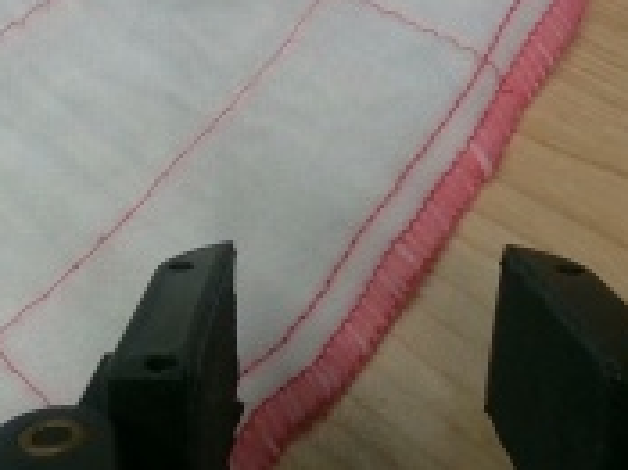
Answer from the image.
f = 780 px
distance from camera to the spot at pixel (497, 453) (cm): 11
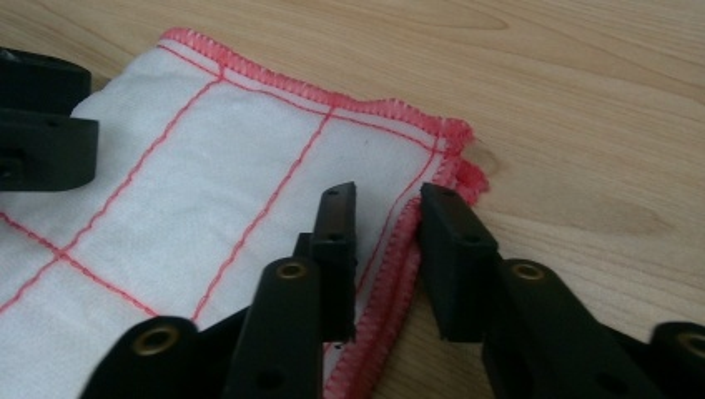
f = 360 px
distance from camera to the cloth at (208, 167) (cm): 12
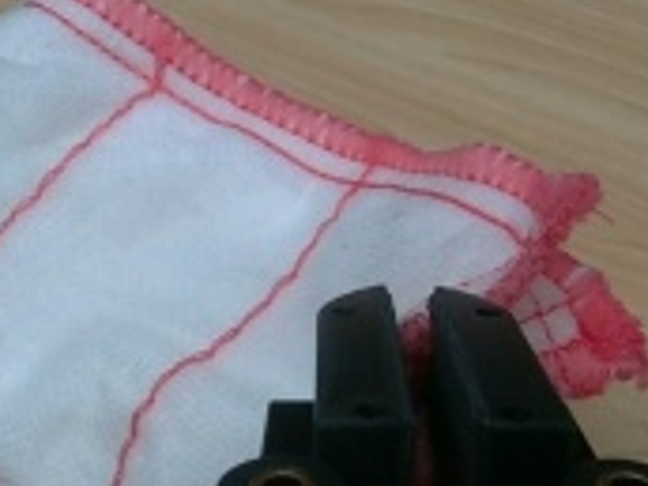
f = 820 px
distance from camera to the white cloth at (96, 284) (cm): 12
